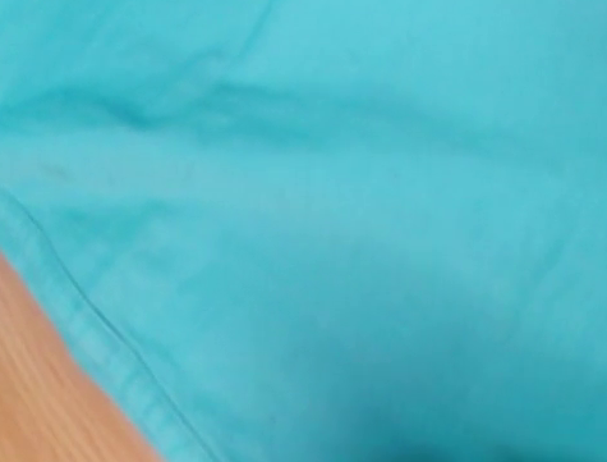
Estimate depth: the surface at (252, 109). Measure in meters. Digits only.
0.163

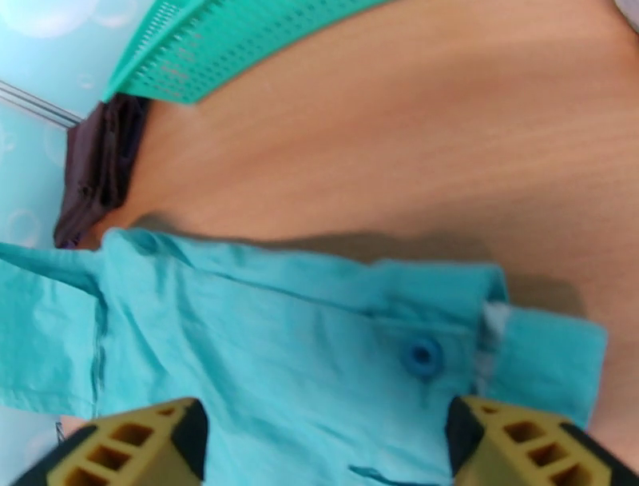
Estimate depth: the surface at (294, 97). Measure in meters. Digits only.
0.240

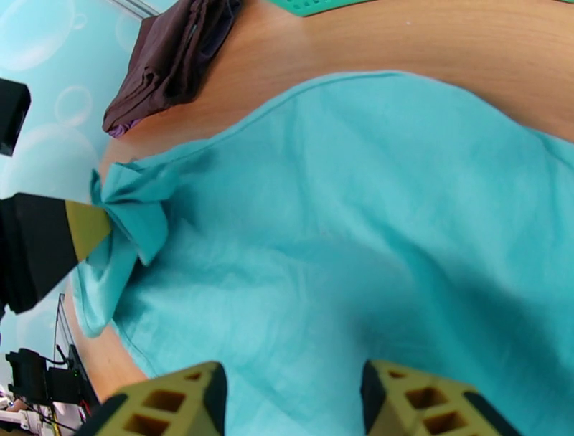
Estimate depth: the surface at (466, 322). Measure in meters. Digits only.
0.104

